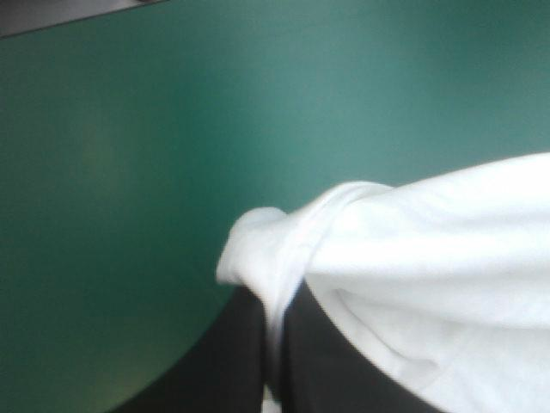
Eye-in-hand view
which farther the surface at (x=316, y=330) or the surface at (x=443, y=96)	the surface at (x=443, y=96)
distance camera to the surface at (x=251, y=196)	29.1 cm
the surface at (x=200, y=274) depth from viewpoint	28.0 cm
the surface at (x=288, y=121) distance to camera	30.5 cm
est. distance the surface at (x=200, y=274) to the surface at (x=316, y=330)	20.6 cm
